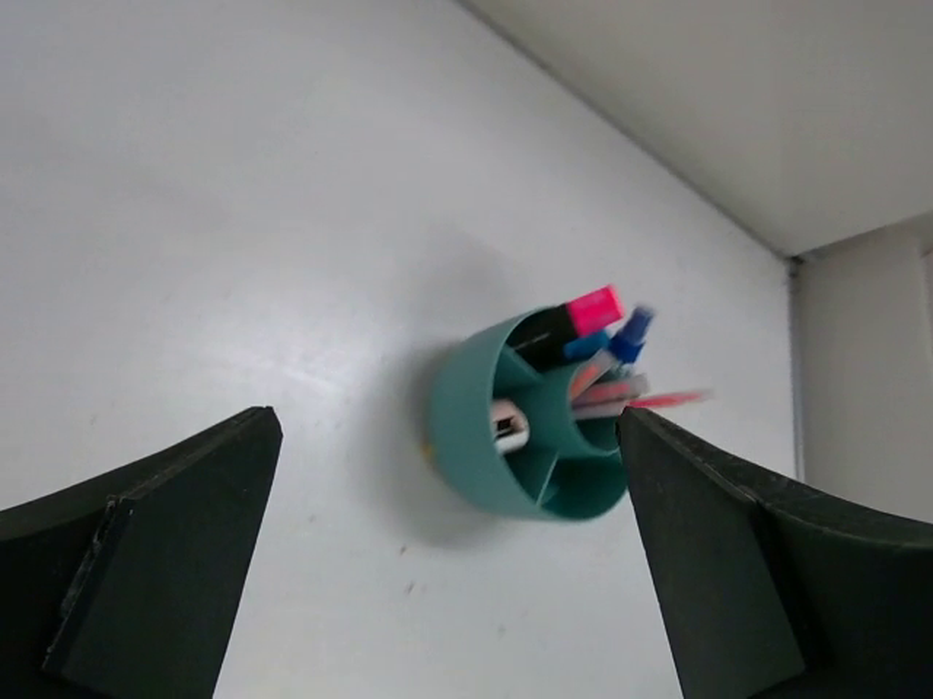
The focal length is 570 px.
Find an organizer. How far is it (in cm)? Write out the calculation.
Location: (569, 474)
Endpoints: (462, 343), (573, 518)
Apparent size = √((573 - 462)² + (518 - 343)²) = 207 px
True size ≈ 14.5 cm
Distance from the camera = focal length · true size / apparent size = 570 · 14.5 / 207 = 39.9 cm
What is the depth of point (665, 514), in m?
0.116
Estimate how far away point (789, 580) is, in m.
0.070
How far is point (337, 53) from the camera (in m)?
0.444
